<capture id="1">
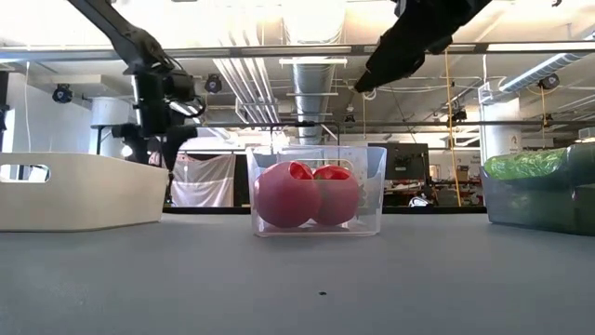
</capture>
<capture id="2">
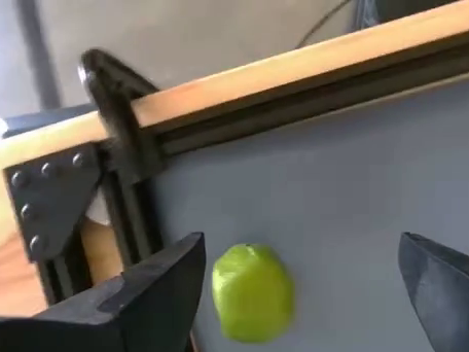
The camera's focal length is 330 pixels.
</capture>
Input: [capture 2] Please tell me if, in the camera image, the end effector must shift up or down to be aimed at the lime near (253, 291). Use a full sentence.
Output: The gripper, to aim squarely at the lime near (253, 291), must move in the image down.
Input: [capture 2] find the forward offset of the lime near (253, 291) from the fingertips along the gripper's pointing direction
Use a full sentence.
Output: The axial distance from the jaws to the lime near (253, 291) is 4.7 cm.
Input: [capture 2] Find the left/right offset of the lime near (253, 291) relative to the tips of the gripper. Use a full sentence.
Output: The sideways correction needed to align the end effector with the lime near (253, 291) is 2.1 cm to the left.
